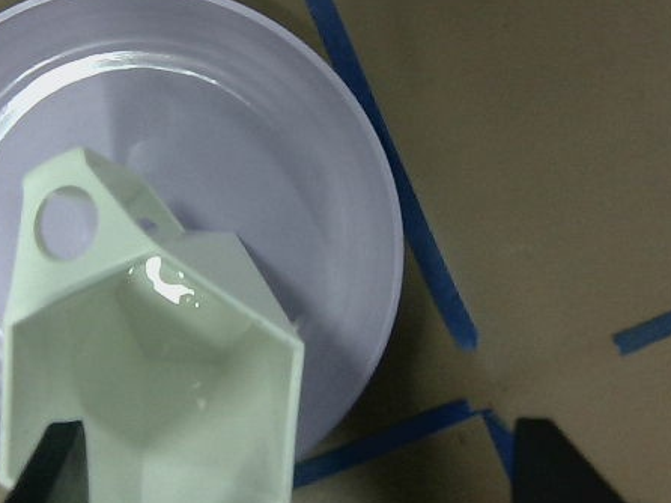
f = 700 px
> If the end effector should aim straight at the plate at (261, 115), what in-plane move is needed, in inches? Reply in plain English.
Move the gripper 0 inches left and 3 inches up.
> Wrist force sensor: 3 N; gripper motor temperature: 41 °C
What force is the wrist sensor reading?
The wrist force sensor reads 3 N.
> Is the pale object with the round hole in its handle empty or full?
Empty
> Would the gripper still be short of the plate at (261, 115) after advancing 2.8 inches in the direction it points? (Y/N)
Y
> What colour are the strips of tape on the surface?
The strips of tape are blue.
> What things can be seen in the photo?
A plate, a pale cup-like object with a holed handle, tape strips, dark gripper fingertips
